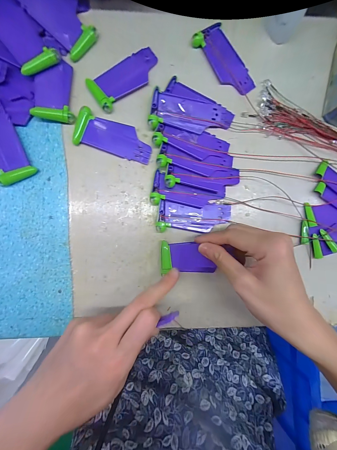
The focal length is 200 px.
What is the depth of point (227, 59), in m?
0.246
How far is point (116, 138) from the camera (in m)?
0.235
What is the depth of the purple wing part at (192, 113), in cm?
24.4
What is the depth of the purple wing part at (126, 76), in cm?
24.0
